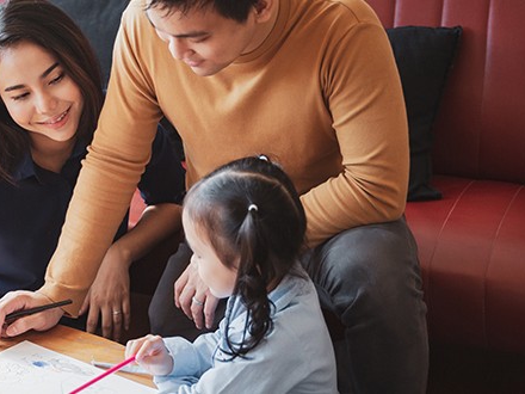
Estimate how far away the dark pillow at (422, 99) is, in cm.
260.2
